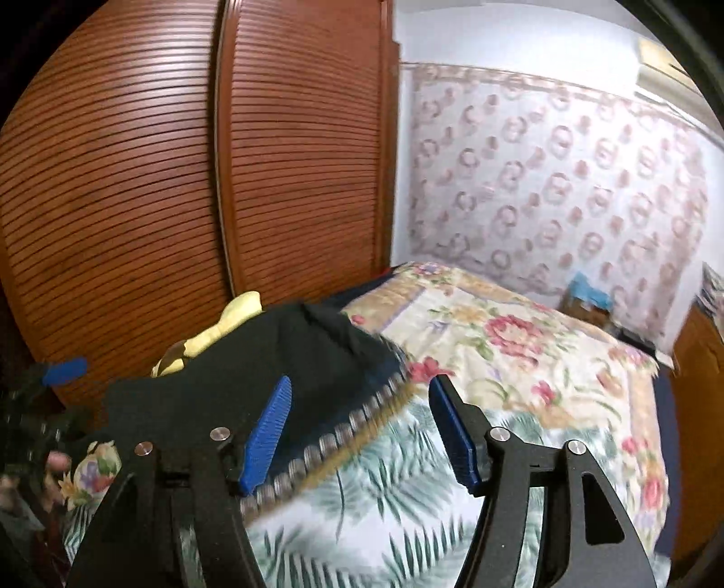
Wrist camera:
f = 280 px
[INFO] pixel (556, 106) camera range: 115.6 cm
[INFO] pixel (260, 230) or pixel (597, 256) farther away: pixel (597, 256)
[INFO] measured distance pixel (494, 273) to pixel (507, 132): 101.3 cm
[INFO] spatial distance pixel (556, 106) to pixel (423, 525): 211.6 cm
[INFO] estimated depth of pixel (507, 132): 147.2 cm
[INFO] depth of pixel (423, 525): 25.1 cm
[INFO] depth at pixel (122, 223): 51.9 cm
